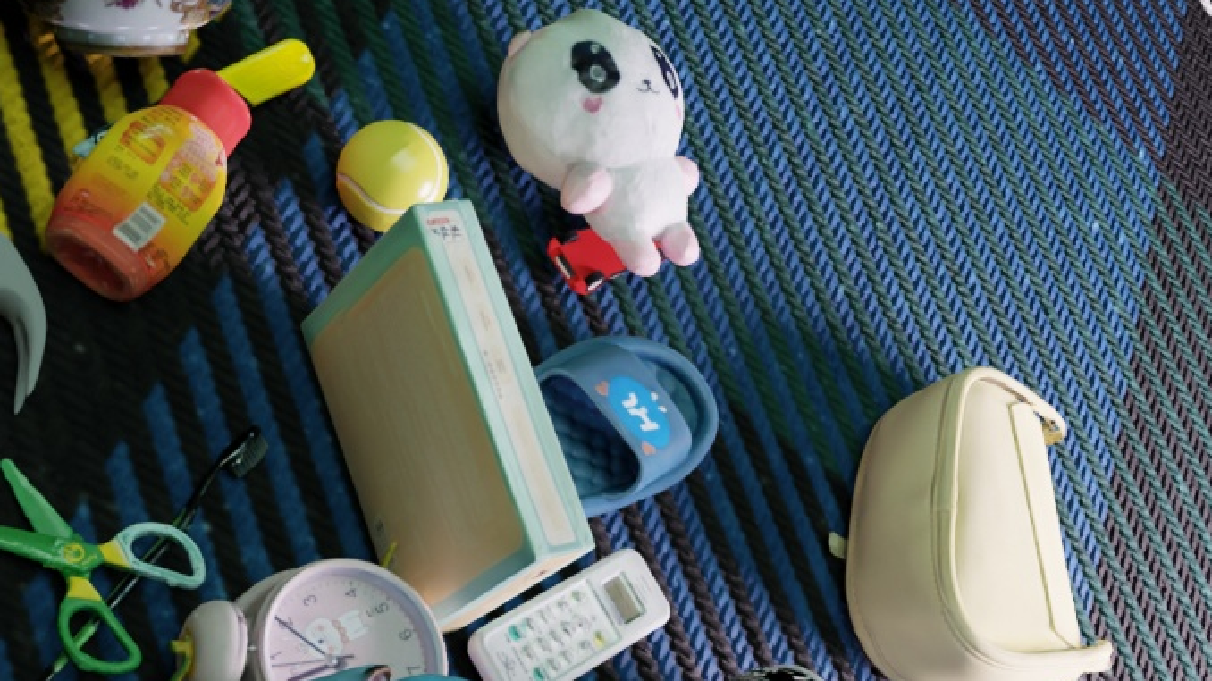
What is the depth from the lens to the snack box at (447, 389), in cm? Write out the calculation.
Opposite edges: (376, 241), (505, 605)
Physical size across the view ≈ 20.2 cm
Size in the image = √((505 − 376)² + (605 − 241)²) = 386 px
Focal length ≈ 1640 px
Distance = focal length × physical size / size in the image = 1640 × 20.2 / 386 = 85.8 cm
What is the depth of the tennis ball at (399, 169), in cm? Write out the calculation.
Opposite edges: (340, 199), (439, 144)
Physical size across the view ≈ 6.6 cm
Size in the image = √((439 − 340)² + (199 − 144)²) = 113 px
Distance = focal length × physical size / size in the image = 1640 × 6.6 / 113 = 95.8 cm
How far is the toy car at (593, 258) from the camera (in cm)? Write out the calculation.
Opposite edges: (554, 238), (589, 294)
Physical size across the view ≈ 4.3 cm
Size in the image = √((589 − 554)² + (294 − 238)²) = 66 px
Distance = focal length × physical size / size in the image = 1640 × 4.3 / 66 = 106.8 cm
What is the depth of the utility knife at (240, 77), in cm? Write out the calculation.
Opposite edges: (80, 157), (310, 52)
Physical size across the view ≈ 14.5 cm
Size in the image = √((310 − 80)² + (157 − 52)²) = 253 px
Distance = focal length × physical size / size in the image = 1640 × 14.5 / 253 = 94.0 cm
